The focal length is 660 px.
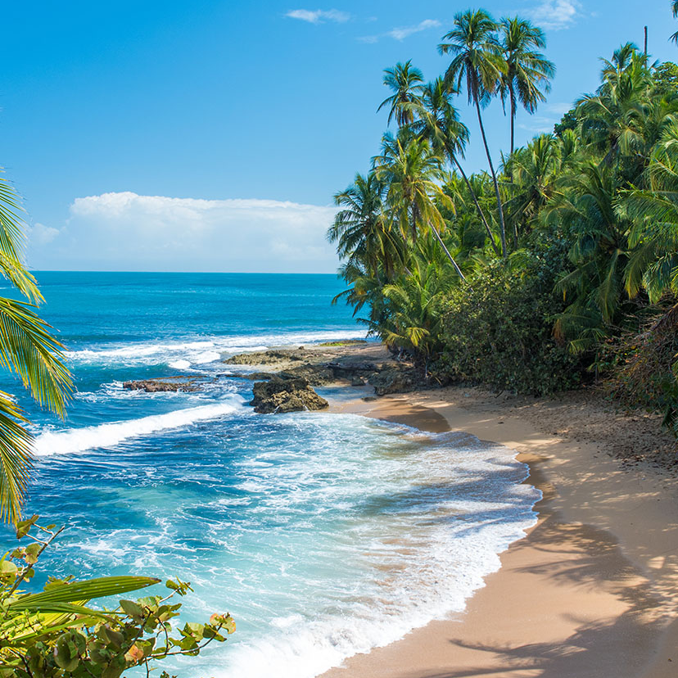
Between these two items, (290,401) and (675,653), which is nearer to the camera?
(675,653)

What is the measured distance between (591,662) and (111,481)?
42.8 feet

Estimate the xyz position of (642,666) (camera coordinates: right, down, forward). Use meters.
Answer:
(3.18, 3.44, 6.85)

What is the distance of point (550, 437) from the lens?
17.1 metres

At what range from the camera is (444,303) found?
2469cm

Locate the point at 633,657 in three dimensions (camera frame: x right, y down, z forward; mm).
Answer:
(3172, 3437, 7039)

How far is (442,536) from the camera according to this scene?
37.2ft

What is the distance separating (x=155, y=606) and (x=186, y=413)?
23.3 m

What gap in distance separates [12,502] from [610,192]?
17991 mm

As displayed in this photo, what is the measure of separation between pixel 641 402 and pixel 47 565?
13758 mm

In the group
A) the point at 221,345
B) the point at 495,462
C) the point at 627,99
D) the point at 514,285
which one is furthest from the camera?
the point at 221,345

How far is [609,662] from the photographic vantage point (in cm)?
698

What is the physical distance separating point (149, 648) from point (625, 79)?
97.8ft

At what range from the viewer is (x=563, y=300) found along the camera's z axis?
20.8m

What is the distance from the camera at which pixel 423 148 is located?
1214 inches

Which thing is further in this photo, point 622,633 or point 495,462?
point 495,462

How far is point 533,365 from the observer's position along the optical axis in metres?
21.5

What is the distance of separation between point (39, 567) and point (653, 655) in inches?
376

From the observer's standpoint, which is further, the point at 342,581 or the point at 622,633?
the point at 342,581

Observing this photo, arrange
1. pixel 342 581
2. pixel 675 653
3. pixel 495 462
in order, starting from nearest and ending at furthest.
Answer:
pixel 675 653, pixel 342 581, pixel 495 462

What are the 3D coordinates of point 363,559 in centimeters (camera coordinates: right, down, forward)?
(39, 355, 1054)

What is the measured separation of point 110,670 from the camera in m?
2.47

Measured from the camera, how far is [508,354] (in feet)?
72.0
